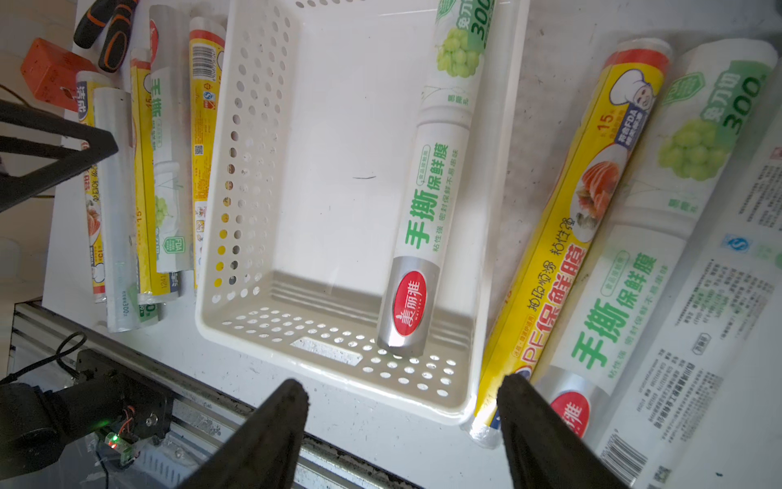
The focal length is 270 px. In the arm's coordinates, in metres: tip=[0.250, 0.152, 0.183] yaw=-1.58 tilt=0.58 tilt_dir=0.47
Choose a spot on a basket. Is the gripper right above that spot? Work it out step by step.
Basket: at (321, 85)
Spot straight below the gripper: (447, 307)
Error right in the picture ≈ -0.137 m
Error up in the picture ≈ 0.222 m
Picture right, in the arm's axes = (cos(yaw), sin(yaw)) = (cos(-1.58), sin(-1.58)) = (-0.009, -1.000)
Picture up, in the arm's axes = (-sin(yaw), cos(yaw)) = (1.000, -0.009)
Move = error right * picture right + error up * picture up = -0.137 * (-0.009, -1.000) + 0.222 * (1.000, -0.009) = (0.223, 0.135) m
Goal = tip + move = (0.250, 0.152) + (0.223, 0.135) = (0.473, 0.287) m
Length of the move = sqrt(0.223^2 + 0.135^2) = 0.261 m
Lined up (within 0.02 m)? 0.261 >= 0.02, so no
